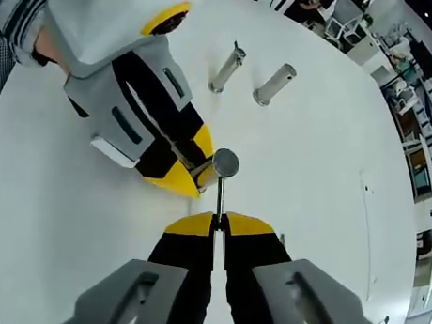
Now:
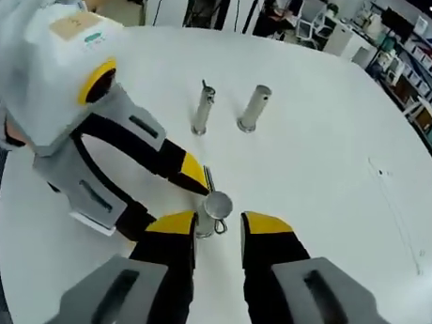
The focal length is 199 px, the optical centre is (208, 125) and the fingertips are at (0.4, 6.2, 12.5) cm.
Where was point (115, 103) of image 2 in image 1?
[156, 49]
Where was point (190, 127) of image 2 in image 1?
[208, 81]
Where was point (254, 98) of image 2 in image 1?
[279, 74]
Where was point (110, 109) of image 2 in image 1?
[150, 52]
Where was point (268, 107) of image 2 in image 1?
[286, 88]
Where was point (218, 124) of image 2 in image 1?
[235, 88]
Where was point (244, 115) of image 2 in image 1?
[263, 87]
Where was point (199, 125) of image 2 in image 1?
[218, 83]
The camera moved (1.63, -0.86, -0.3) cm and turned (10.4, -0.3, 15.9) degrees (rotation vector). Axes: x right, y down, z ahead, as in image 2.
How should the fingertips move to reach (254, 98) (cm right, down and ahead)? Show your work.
In image 1: (279, 74)
Lens distortion: too large to triangulate
Depth by eye ≈ 23.3 cm
Right of the camera ≈ 5.6 cm
Down from the camera ≈ -3.3 cm
From the fingertips = (right, down, depth) − fingertips = (5.6, -3.3, 23.3) − (0.4, 6.2, 12.5) = (5.2, -9.5, 10.8) cm
If I closed now, would that point be between the fingertips? no
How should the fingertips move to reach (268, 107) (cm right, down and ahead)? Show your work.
In image 1: (286, 88)
Lens distortion: small
Corrected for the turn = (286, 88) rotated by (-10.4, 0.3, -15.9) degrees = (277, 105)
Parallax in x = 277 − 268 = 9 px, too small to triangulate
Depth by eye ≈ 31.3 cm
Right of the camera ≈ 9.7 cm
Down from the camera ≈ -2.9 cm
From the fingertips = (right, down, depth) − fingertips = (9.7, -2.9, 31.3) − (0.4, 6.2, 12.5) = (9.3, -9.1, 18.8) cm
If I closed now, would that point be between the fingertips? no
